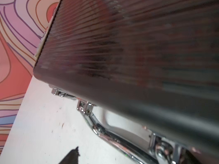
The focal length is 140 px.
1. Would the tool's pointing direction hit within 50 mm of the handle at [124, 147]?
Yes
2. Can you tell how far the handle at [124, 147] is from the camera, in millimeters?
128 mm
